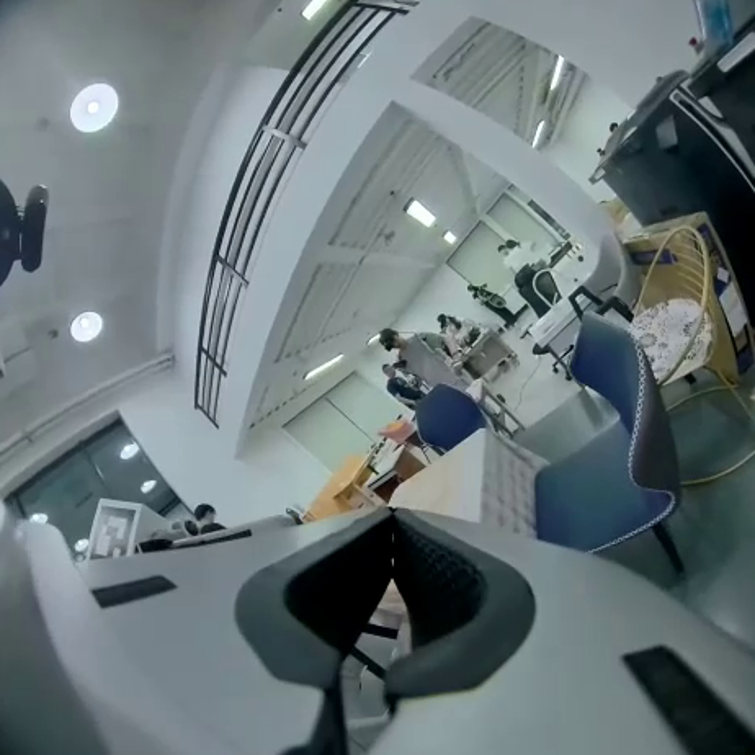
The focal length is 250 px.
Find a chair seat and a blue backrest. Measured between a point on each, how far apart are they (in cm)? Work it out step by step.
Chair seat: pixel (589, 502), depth ≈ 54.4 cm
Blue backrest: pixel (446, 414), depth ≈ 158.1 cm
Difference in the image plane ≈ 25.0 cm
Depth difference = 158.1 - 54.4 = 103.7 cm
Total distance = sqrt(difference in the image plane^2 + depth difference^2) = sqrt(25.0^2 + 103.7^2) = 106.7 cm
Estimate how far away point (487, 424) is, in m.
1.51
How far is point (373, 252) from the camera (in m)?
3.12
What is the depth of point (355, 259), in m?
2.72
